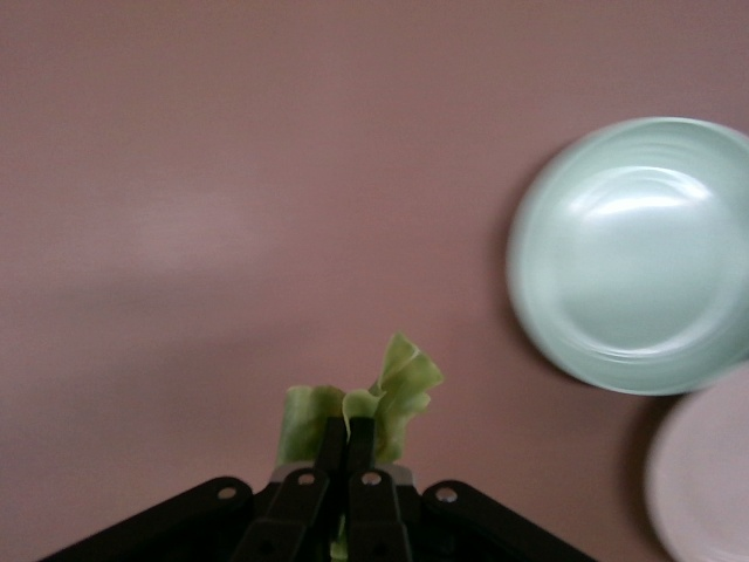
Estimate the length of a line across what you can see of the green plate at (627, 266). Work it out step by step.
Physical size ~ 19.6 cm
Edges: (628, 122), (628, 391)
Size in pixels = 391 - 122 = 269 px
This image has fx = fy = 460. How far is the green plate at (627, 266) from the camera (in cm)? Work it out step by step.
Distance = focal length * physical size / size in pixels = 460 * 19.6 / 269 = 33.5 cm
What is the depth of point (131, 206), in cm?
36.4
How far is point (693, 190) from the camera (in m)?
0.333
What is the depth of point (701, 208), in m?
0.334
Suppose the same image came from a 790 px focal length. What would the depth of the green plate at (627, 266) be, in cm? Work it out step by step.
Distance = focal length * physical size / size in pixels = 790 * 19.6 / 269 = 57.6 cm
